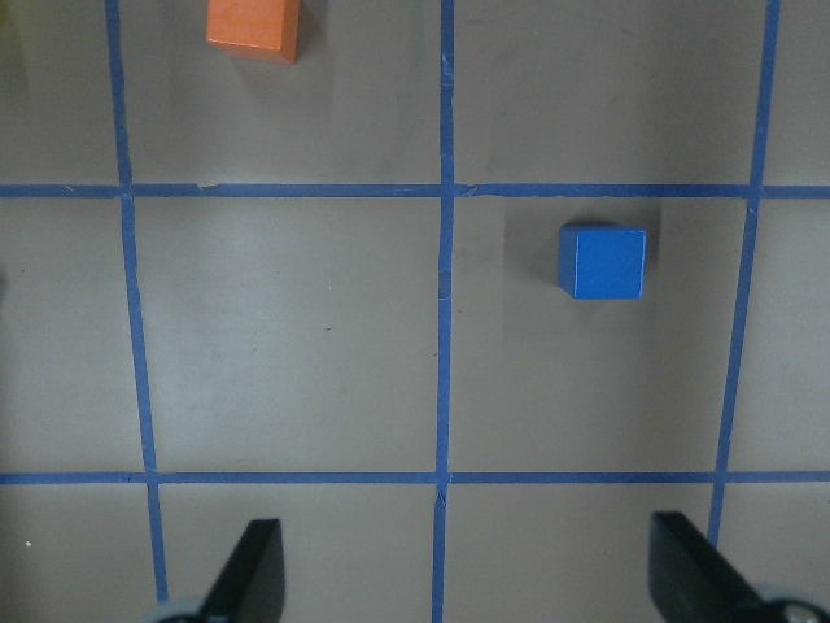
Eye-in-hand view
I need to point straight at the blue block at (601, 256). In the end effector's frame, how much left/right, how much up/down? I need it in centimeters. right: 11.4, up: 7.0
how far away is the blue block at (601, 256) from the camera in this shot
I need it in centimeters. 42.2
